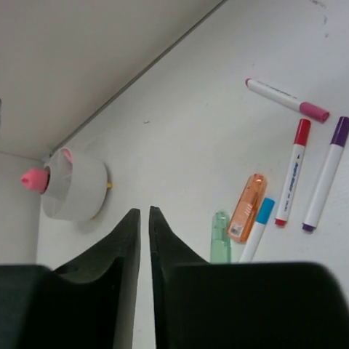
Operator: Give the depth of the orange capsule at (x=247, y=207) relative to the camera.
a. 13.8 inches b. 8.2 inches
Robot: a
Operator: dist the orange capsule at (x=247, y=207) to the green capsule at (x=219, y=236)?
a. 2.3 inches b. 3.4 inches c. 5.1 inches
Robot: a
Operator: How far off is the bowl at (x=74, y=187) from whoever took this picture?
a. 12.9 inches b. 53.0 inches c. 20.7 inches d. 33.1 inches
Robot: c
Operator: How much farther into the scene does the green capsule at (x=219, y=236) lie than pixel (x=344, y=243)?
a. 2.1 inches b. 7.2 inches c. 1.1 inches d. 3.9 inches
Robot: d
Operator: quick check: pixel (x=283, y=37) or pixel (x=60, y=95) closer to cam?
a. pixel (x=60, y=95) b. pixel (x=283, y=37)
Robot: b
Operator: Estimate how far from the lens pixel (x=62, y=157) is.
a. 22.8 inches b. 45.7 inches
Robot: a
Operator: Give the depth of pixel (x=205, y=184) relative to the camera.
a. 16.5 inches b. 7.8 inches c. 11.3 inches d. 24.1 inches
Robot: a
